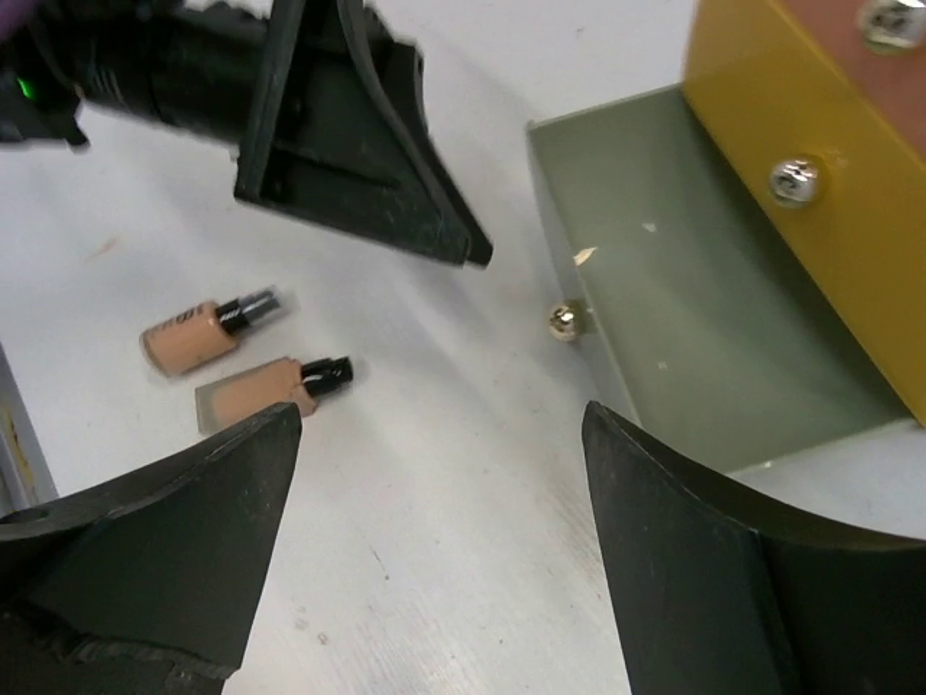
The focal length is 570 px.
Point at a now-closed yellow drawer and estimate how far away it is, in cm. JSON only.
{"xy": [773, 100], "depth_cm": 24.4}
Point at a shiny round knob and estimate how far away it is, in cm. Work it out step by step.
Pixel: (796, 180)
Edge pixels: (796, 158), (796, 207)
Apparent size = 207 - 158 = 49 px
Real size: about 2.0 cm
Distance = focal length * real size / apparent size = 570 * 2.0 / 49 = 23.3 cm
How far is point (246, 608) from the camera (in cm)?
11.8
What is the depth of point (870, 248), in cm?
21.9
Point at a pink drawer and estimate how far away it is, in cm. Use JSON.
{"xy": [889, 78], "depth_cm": 19.0}
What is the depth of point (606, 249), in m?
0.38
